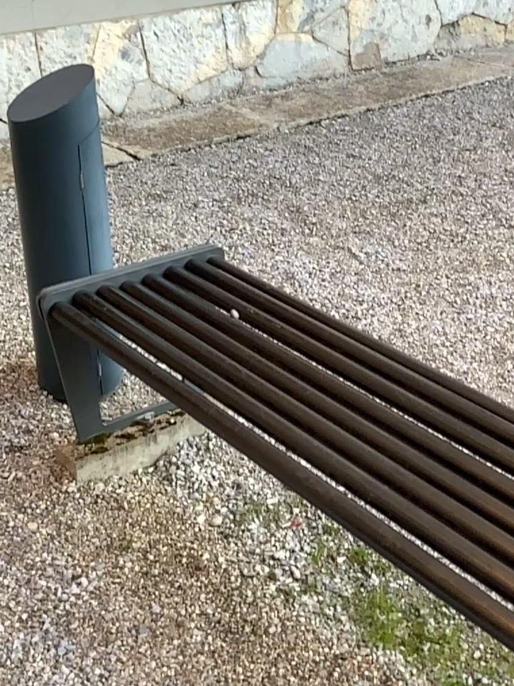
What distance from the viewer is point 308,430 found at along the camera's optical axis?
88.3 inches

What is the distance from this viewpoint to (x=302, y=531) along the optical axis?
9.13 feet

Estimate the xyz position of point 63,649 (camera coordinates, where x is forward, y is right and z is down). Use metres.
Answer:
(2.44, -0.40, 0.62)

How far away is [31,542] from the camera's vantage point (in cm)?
276

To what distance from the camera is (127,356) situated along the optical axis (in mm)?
2592

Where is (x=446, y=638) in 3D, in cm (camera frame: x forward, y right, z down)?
(240, 39, 60)

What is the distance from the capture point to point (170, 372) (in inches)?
98.5

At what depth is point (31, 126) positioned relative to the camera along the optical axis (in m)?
3.03

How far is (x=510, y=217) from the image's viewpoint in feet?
15.3

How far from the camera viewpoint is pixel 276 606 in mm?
2541

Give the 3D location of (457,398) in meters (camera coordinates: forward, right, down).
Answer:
(2.33, 0.41, 0.11)

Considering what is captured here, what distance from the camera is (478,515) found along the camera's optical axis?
1966 mm
